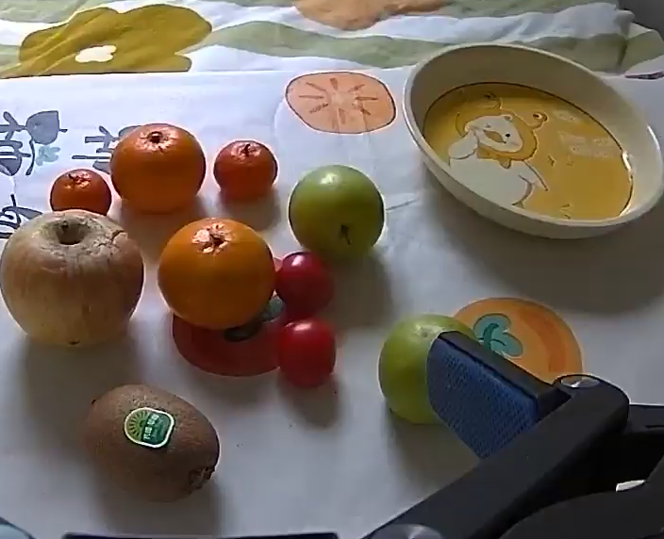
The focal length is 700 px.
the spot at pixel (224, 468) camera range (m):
0.326
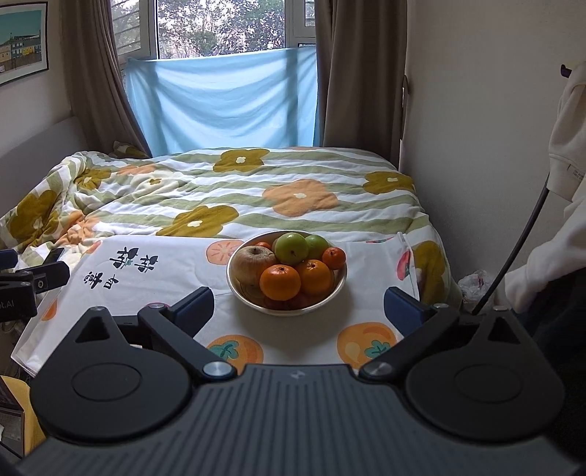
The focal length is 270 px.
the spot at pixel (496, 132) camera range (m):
0.675
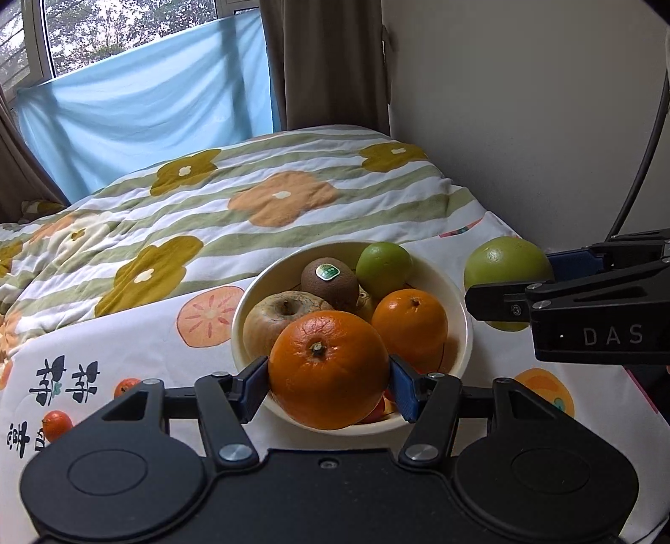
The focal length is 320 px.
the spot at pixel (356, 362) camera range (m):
0.122
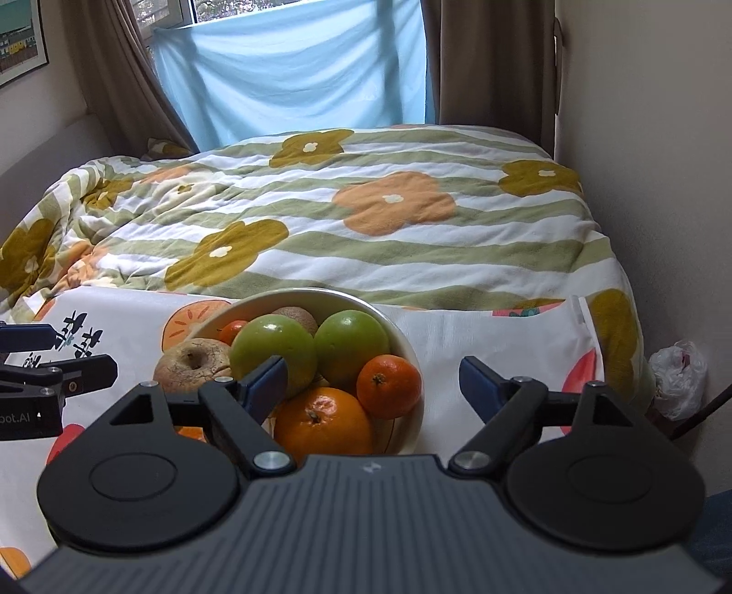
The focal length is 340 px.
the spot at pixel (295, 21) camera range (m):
1.119
